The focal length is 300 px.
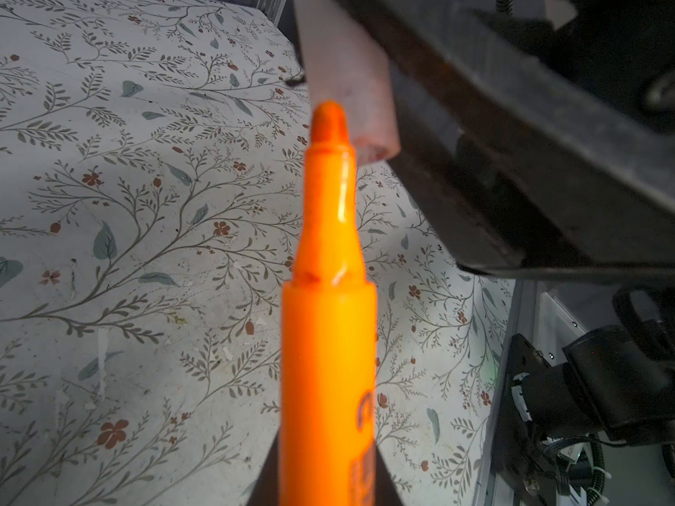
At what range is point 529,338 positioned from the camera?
1.540 ft

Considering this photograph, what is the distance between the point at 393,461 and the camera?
249mm

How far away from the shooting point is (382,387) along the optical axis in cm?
28.1

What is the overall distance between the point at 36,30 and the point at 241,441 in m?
0.41

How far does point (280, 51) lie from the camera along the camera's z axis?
0.55 metres

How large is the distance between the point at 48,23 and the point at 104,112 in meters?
0.13

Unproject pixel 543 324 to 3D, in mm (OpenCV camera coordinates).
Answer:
(336, 109, 519)

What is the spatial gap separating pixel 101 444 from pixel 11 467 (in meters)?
0.04

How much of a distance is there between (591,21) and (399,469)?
276 millimetres

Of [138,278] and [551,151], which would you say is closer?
[551,151]

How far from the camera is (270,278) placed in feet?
0.91

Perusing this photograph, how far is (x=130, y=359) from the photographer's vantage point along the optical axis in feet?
0.62

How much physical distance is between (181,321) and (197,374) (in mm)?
37

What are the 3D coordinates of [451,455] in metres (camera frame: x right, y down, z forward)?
(0.102, 0.171, 0.283)

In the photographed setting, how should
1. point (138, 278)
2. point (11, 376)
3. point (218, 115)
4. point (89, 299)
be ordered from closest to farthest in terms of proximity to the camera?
point (11, 376) < point (89, 299) < point (138, 278) < point (218, 115)

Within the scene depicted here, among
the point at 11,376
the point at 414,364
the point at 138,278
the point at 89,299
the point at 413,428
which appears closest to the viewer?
the point at 11,376

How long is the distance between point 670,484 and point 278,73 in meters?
0.81

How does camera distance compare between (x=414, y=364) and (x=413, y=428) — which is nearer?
(x=413, y=428)

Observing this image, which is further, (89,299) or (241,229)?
(241,229)

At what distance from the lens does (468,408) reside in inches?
12.76

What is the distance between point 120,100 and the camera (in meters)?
0.29

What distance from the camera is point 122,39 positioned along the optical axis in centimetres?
34.4

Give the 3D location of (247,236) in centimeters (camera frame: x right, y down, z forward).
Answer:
(-8.8, -1.5, 29.0)
